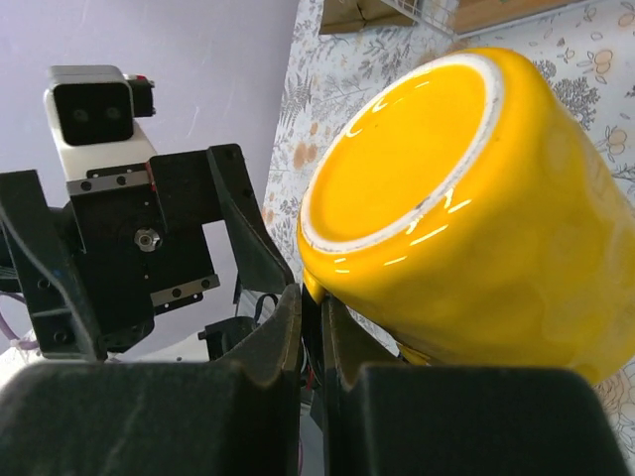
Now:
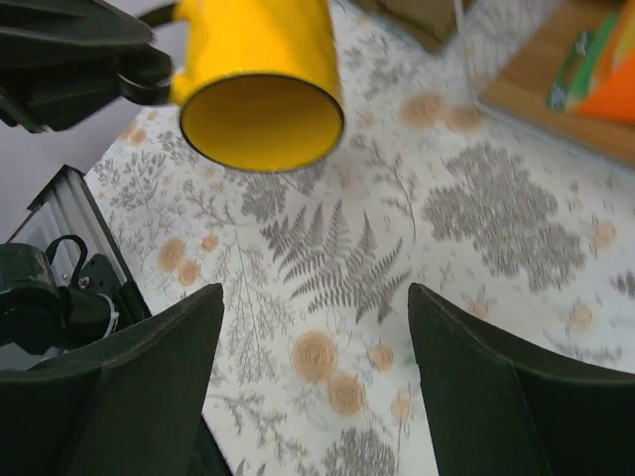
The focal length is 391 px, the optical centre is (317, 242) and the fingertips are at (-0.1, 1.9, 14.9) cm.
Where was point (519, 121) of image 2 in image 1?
[492, 26]
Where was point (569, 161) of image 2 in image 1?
[545, 24]
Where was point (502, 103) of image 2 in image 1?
[473, 23]
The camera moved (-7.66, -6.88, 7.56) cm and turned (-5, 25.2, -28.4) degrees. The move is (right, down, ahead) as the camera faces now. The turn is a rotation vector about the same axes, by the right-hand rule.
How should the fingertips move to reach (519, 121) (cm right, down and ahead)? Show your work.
Match in image 1: (492, 26)
Lens distortion: small
With the camera's turn undone = (492, 26) rotated by (5, -25.2, 28.4) degrees = (398, 75)
Shift in x = 398 - 519 = -121 px
Pixels from centre = 398 - 317 = 81 px
Depth = (focal length · move right - pixels from centre · move ahead) / shift = (391 · (-7.66) - 81 · 7.56) / (-121) = (-2995.06 - 612.36) / (-121) = -3607.42 / (-121) = 29.8 cm
Right of the camera = (x - centre x) · depth / focal length = (519 - 317) · 29.8 / 391 = 15.4 cm
Down from the camera = (y - centre y) · depth / focal length = (121 - 242) · 29.8 / 391 = -9.2 cm
From the fingertips = (right, down, depth) - fingertips = (15.4, -9.2, 29.8) - (-0.1, 1.9, 14.9) = (15.5, -11.1, 14.9) cm
If I closed now, would that point be between the fingertips? no
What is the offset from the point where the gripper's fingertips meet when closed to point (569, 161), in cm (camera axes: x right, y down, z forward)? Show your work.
Match in image 1: (545, 24)
Lens distortion: small
With the camera's turn undone = (545, 24) rotated by (5, -25.2, 28.4) degrees = (431, 102)
Shift in x = 431 - 569 = -138 px
Pixels from centre = 431 - 317 = 114 px
Depth = (focal length · move right - pixels from centre · move ahead) / shift = (391 · (-7.66) - 114 · 7.56) / (-138) = (-2995.06 - 861.84) / (-138) = -3856.9 / (-138) = 27.9 cm
Right of the camera ≈ 18.1 cm
Down from the camera ≈ -5.9 cm
From the fingertips = (right, down, depth) - fingertips = (18.1, -5.9, 27.9) - (-0.1, 1.9, 14.9) = (18.2, -7.8, 13.0) cm
If I closed now, would that point be between the fingertips? no
